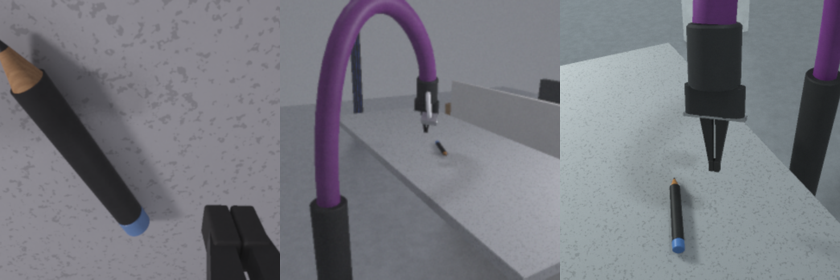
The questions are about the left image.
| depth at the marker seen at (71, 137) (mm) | 166 |
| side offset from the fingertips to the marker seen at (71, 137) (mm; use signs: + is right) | -61 |
